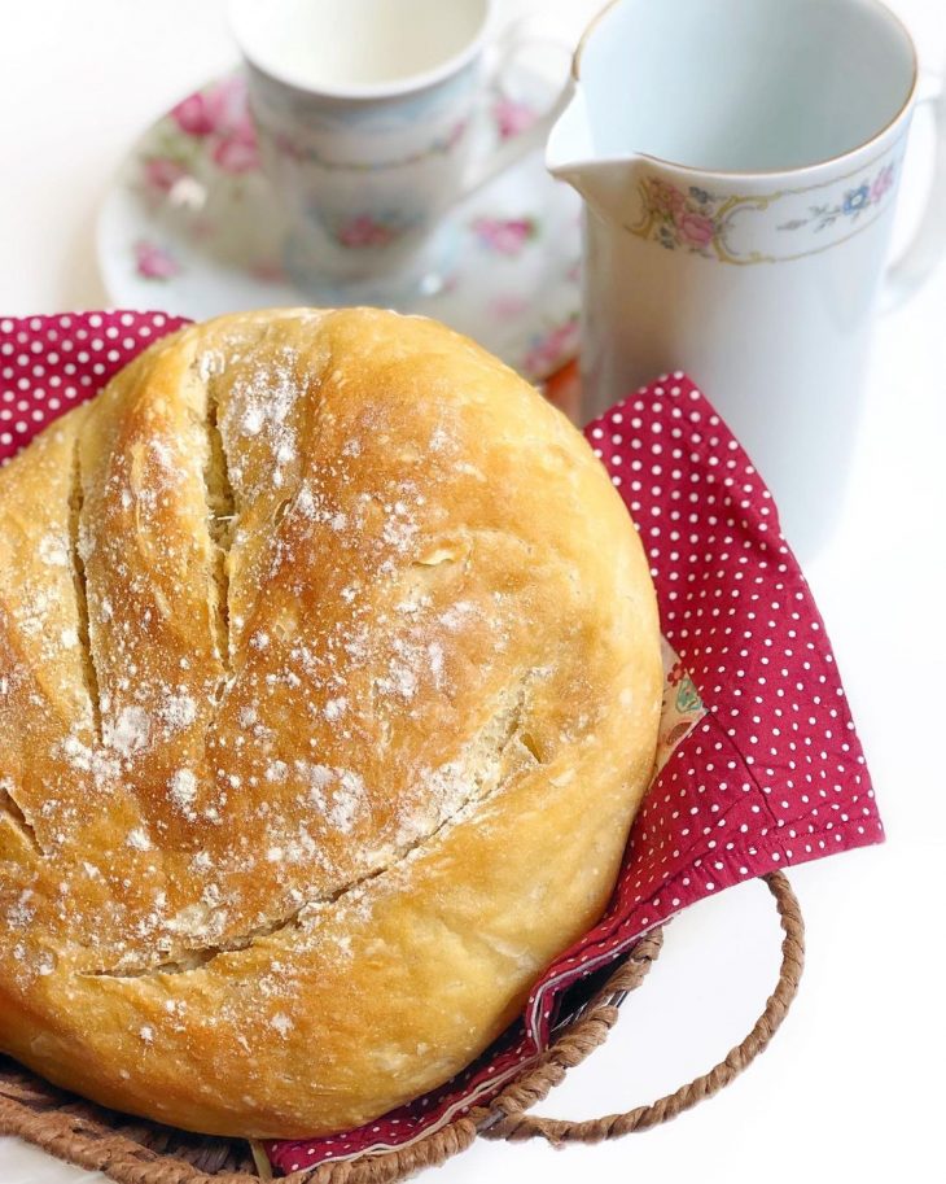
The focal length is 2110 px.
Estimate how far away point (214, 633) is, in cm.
48.9
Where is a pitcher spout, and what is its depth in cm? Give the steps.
Pixel: (588, 160)
Edge pixels: (563, 110), (620, 217)
Size in the image = √((620 − 563)² + (217 − 110)²) = 121 px
Physical size ≈ 2.9 cm
Depth = focal length × physical size / size in the image = 2110 × 2.9 / 121 = 50.6 cm
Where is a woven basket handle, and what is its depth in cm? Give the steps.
Pixel: (603, 1022)
Edge pixels: (486, 1136), (802, 949)
Size in the image = √((802 − 486)² + (1136 − 949)²) = 367 px
Physical size ≈ 8.0 cm
Depth = focal length × physical size / size in the image = 2110 × 8.0 / 367 = 46.0 cm
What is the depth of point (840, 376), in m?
0.55
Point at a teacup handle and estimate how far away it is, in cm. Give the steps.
Pixel: (494, 83)
Edge pixels: (461, 200), (539, 17)
Size in the image = √((539 − 461)² + (200 − 17)²) = 199 px
Physical size ≈ 6.1 cm
Depth = focal length × physical size / size in the image = 2110 × 6.1 / 199 = 64.7 cm
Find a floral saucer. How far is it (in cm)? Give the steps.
Pixel: (241, 234)
Edge pixels: (105, 202), (576, 261)
Size in the image = √((576 − 105)² + (261 − 202)²) = 475 px
Physical size ≈ 14.9 cm
Depth = focal length × physical size / size in the image = 2110 × 14.9 / 475 = 66.2 cm
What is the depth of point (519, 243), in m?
0.66
